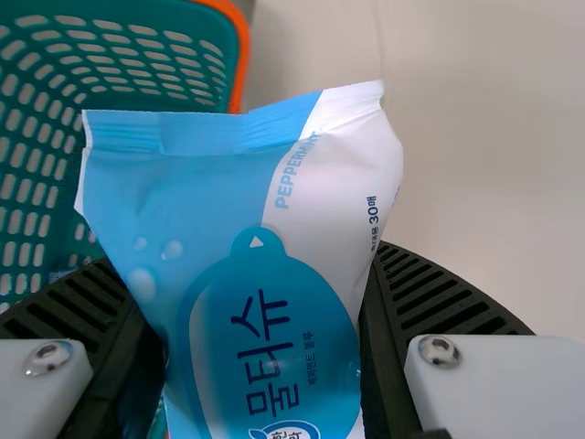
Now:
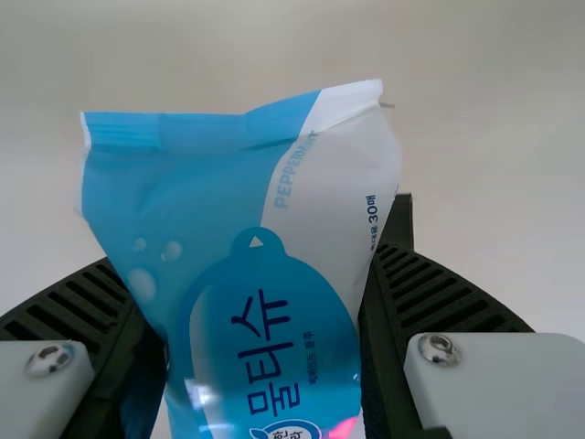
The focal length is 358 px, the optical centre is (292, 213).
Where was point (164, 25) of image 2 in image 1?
[506, 213]
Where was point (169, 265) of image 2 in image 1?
moved
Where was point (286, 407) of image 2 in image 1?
moved
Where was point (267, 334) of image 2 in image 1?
moved
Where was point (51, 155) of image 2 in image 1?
hidden
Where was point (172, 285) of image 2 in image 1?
moved
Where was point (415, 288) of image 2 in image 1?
on the gripper
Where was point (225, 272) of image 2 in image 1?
moved
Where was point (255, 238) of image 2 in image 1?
moved
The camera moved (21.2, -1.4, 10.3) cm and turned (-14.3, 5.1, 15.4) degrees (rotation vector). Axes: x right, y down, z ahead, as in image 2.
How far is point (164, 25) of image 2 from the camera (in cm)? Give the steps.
Same point in image 1: (506, 213)
Lens distortion: small
Corrected for the turn = (506, 213) rotated by (14.3, -5.1, -15.4) degrees = (455, 71)
Parallax in x = 455 - 164 = 291 px
Pixels from centre = 455 - 292 = 163 px
Depth = (focal length · move right - pixels from centre · move ahead) / parallax = (358 · 21.2 - 163 · 10.3) / 291 = (7589.6 - 1678.9) / 291 = 5910.7 / 291 = 20.3 cm
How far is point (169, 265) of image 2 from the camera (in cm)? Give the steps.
Same point in image 1: it moved, so can't triangulate
Estimated depth ≈ 8.2 cm
